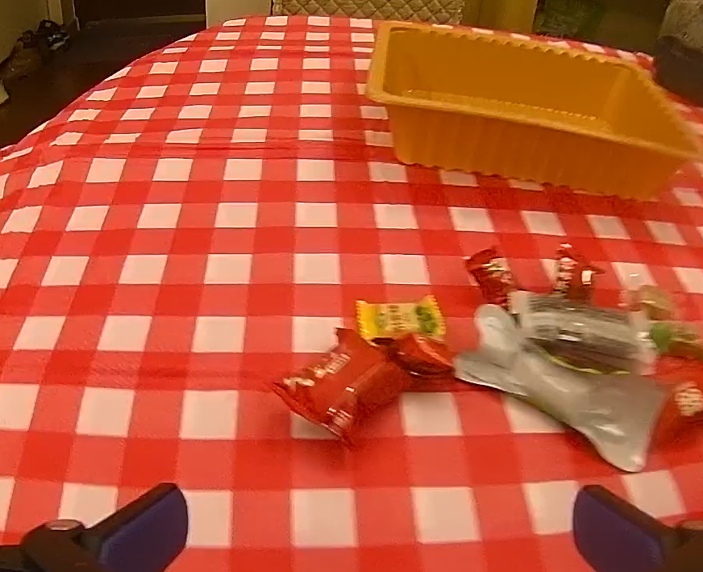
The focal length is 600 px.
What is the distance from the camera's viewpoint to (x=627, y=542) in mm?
98

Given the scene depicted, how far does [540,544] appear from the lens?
0.809 feet

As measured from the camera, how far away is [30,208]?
41.4cm

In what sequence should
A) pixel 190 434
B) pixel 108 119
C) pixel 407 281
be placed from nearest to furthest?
pixel 190 434 < pixel 407 281 < pixel 108 119

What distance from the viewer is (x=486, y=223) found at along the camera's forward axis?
1.395 ft

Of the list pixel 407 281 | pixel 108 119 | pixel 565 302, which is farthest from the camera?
pixel 108 119

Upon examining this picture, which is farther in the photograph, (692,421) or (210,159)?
(210,159)

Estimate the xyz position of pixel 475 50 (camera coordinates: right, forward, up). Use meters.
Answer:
(0.121, 0.565, 0.239)

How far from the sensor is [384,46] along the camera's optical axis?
0.51 m

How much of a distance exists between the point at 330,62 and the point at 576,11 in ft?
3.80

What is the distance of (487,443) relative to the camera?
287 millimetres

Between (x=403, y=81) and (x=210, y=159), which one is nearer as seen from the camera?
(x=210, y=159)

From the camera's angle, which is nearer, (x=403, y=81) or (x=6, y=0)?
(x=403, y=81)

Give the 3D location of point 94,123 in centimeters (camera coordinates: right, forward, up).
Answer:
(-23.7, 50.8, 15.3)

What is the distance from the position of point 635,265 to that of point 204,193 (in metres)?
0.32

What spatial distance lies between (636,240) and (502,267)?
0.484ft

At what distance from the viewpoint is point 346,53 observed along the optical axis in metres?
0.65

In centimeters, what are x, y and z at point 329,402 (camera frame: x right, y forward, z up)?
(-1.0, 27.2, -5.3)

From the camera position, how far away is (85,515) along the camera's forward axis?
0.802 feet

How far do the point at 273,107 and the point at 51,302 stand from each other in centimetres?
28.7

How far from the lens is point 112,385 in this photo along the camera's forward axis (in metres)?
0.30

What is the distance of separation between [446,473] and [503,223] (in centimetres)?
21.4

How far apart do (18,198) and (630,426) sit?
1.507 feet
